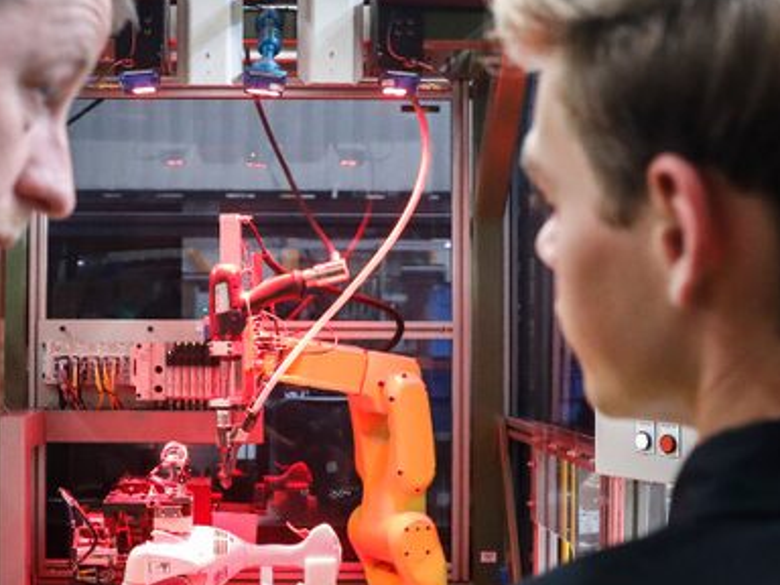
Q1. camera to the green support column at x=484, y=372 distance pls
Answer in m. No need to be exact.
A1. The camera sees the green support column at x=484, y=372 at a depth of 3.4m.

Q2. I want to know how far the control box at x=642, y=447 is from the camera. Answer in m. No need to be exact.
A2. Seen from the camera, the control box at x=642, y=447 lies at a depth of 2.5m.

